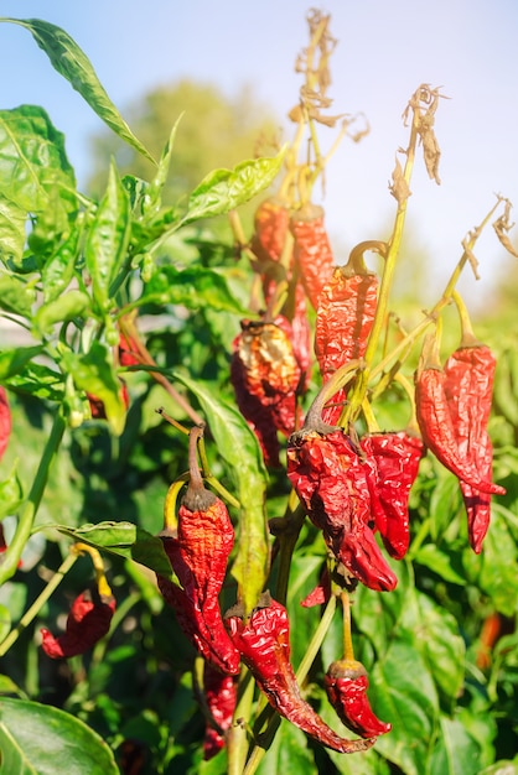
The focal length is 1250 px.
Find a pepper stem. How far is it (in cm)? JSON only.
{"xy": [347, 628], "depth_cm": 66.1}
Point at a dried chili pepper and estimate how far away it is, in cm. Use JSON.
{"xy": [200, 568], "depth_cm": 62.4}
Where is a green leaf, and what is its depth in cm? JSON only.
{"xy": [247, 488], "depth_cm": 58.8}
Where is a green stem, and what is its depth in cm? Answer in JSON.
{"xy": [383, 287], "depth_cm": 58.9}
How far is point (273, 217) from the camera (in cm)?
81.7
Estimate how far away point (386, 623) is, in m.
0.737
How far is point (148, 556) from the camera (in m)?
0.615
